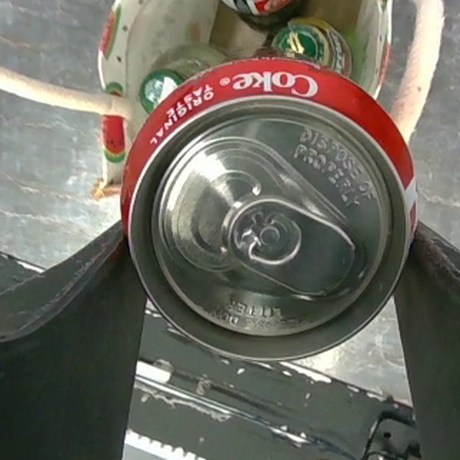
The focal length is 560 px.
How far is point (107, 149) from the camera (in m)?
0.322
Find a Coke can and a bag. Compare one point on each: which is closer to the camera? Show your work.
Coke can: at (267, 197), depth ≈ 11.7 cm
Bag: at (166, 5), depth ≈ 36.4 cm
Compare the depths: 11.7 < 36.4
Closer to the camera: Coke can
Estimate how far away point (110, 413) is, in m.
0.109
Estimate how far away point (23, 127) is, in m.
0.477
